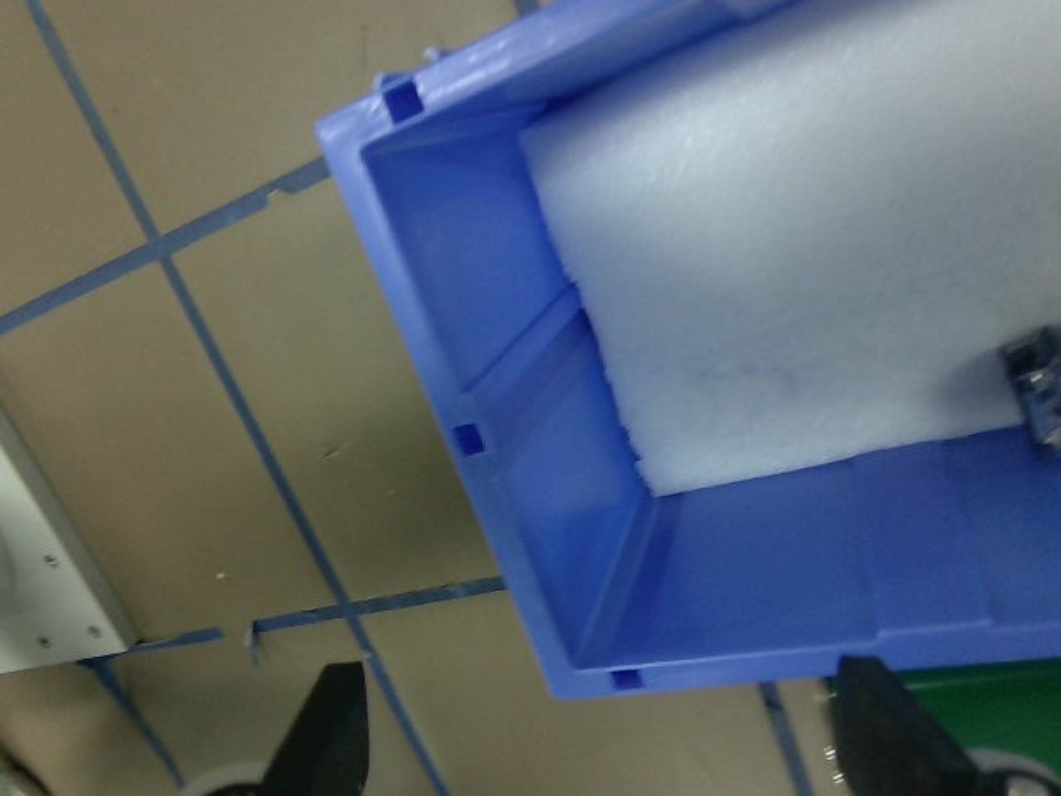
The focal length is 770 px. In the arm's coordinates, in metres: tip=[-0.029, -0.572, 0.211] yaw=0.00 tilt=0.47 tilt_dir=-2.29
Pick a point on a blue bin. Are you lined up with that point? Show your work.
Blue bin: at (915, 556)
Spot straight below the gripper: (703, 358)
Gap right in the picture ≈ 0.079 m
Gap up in the picture ≈ -0.031 m
Picture right, in the arm's axes = (cos(yaw), sin(yaw)) = (cos(0.00), sin(0.00)) = (1.000, 0.000)
Picture up, in the arm's axes = (-sin(yaw), cos(yaw)) = (0.000, 1.000)
Move = gap right × picture right + gap up × picture up = 0.079 × (1.000, 0.000) + (-0.031) × (0.000, 1.000) = (0.079, -0.031) m
New position = tip + move = (-0.029, -0.572) + (0.079, -0.031) = (0.050, -0.603) m
Length of the move = √(0.079² + (-0.031)²) = 0.085 m
Lined up (within 0.02 m)? 0.085 ≥ 0.02, so no
